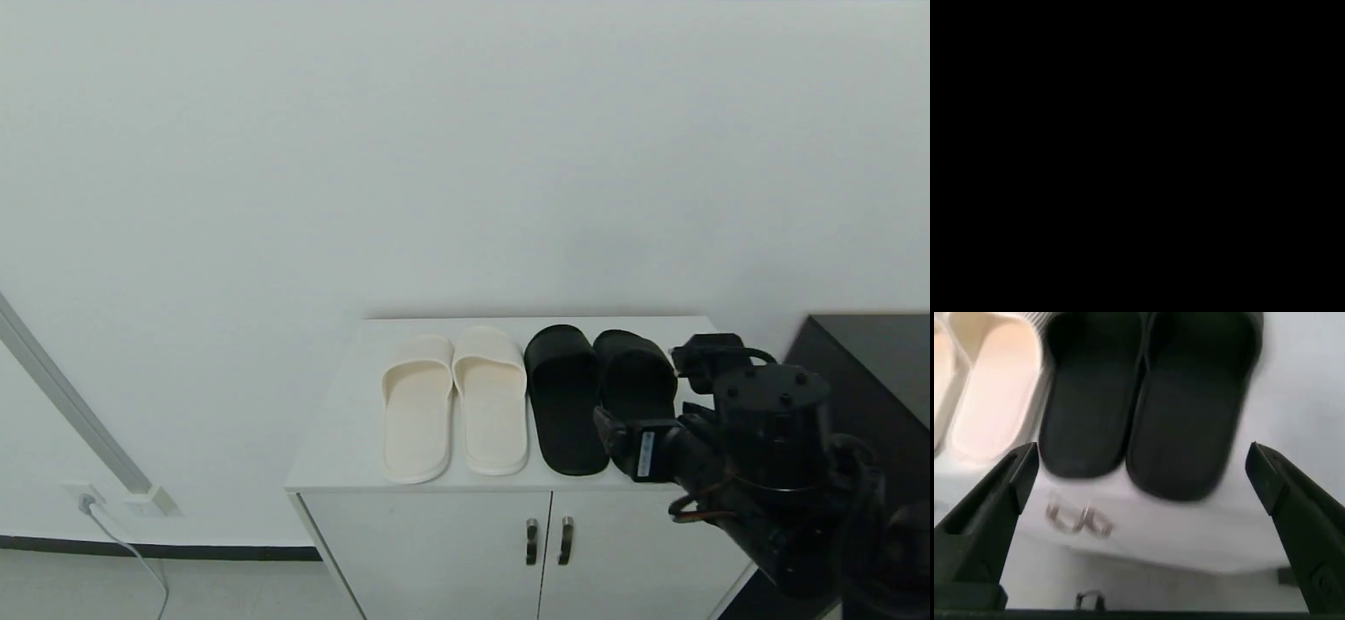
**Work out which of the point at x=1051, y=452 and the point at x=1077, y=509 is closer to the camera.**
The point at x=1051, y=452

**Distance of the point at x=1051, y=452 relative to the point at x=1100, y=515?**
About 114 millimeters

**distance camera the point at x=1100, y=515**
About 342 millimeters

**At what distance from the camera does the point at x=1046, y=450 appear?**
About 264 millimeters

